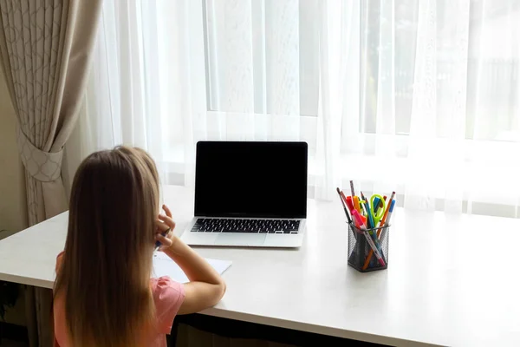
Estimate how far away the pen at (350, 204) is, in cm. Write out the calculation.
Opposite edges: (347, 195), (351, 210)
True size across the line of sight ~ 3.5 cm
Size in pixels = sqrt((351 - 347)**2 + (210 - 195)**2) = 16 px
Focal length ~ 660 px
Depth = focal length * true size / size in pixels = 660 * 3.5 / 16 = 144.4 cm
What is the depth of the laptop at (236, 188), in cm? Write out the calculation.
Opposite edges: (194, 196), (307, 196)
True size across the line of sight ~ 30.7 cm
Size in pixels = 307 - 194 = 113 px
Depth = focal length * true size / size in pixels = 660 * 30.7 / 113 = 179.3 cm
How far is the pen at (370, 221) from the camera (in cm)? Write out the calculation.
Opposite edges: (362, 193), (381, 263)
True size across the line of sight ~ 16.2 cm
Size in pixels = sqrt((381 - 362)**2 + (263 - 193)**2) = 73 px
Depth = focal length * true size / size in pixels = 660 * 16.2 / 73 = 146.5 cm
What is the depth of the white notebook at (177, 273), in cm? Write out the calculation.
Opposite edges: (153, 256), (230, 266)
True size across the line of sight ~ 17.9 cm
Size in pixels = sqrt((230 - 153)**2 + (266 - 256)**2) = 78 px
Depth = focal length * true size / size in pixels = 660 * 17.9 / 78 = 151.5 cm
